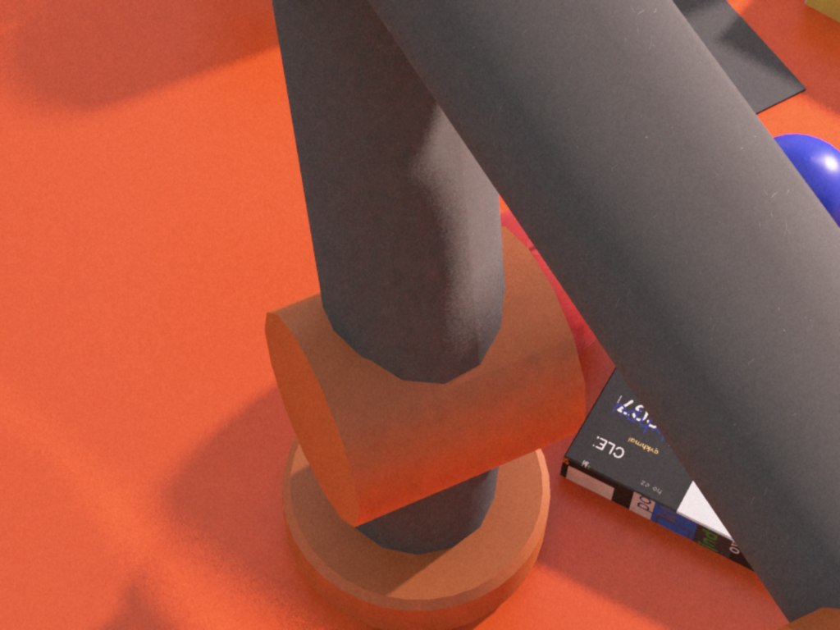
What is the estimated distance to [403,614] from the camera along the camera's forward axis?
86.7 cm

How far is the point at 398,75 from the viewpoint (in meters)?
0.644

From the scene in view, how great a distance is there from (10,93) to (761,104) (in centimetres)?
43.5

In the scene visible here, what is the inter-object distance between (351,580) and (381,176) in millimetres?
259

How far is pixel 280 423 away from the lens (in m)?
0.949

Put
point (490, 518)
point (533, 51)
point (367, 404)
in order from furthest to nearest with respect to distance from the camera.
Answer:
1. point (490, 518)
2. point (367, 404)
3. point (533, 51)

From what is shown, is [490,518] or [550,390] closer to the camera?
[550,390]

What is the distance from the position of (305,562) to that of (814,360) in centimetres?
42.9

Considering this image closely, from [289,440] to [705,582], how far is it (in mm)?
221

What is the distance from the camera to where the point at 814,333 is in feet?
1.642

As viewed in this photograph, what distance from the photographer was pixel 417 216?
691mm

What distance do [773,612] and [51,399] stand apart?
1.253 feet

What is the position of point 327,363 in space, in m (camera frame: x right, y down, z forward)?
(-0.038, 0.020, 0.750)

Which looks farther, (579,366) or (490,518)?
(490,518)

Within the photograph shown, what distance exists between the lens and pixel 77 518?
0.917 meters

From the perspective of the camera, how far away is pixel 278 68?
1.075m

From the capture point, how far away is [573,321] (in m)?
0.919

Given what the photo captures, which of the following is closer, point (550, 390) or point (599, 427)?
point (550, 390)

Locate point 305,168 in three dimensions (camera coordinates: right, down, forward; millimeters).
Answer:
(-44, -56, 701)

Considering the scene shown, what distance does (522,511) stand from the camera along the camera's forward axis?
2.911ft

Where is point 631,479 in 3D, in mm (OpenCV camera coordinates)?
(105, 82, 913)

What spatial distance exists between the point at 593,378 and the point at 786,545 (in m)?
0.468

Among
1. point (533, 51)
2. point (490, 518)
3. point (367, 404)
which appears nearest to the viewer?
point (533, 51)
